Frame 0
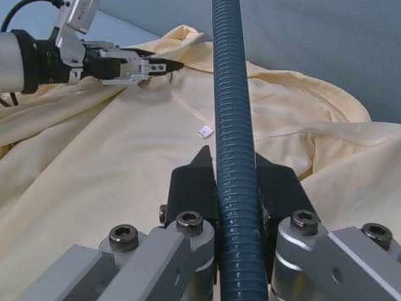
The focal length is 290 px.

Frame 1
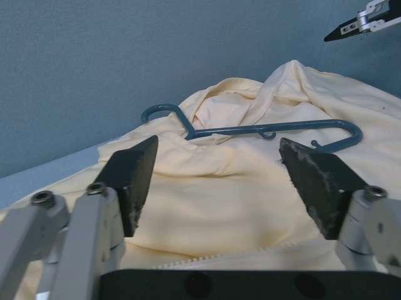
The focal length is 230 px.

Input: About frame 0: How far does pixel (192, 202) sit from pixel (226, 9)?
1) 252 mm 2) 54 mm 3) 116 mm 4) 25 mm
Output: 3
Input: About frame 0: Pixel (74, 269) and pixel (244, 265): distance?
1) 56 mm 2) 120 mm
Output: 1
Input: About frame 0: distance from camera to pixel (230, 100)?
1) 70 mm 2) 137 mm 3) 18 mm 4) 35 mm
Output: 2
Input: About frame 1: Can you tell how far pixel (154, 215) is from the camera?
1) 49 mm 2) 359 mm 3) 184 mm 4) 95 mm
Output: 3
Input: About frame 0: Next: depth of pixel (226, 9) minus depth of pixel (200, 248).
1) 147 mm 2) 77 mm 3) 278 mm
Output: 2
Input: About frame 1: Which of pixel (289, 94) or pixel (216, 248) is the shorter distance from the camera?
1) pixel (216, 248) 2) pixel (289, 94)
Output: 1
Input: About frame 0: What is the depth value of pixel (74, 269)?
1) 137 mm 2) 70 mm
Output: 2
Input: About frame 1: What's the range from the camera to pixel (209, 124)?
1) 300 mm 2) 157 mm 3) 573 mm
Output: 1
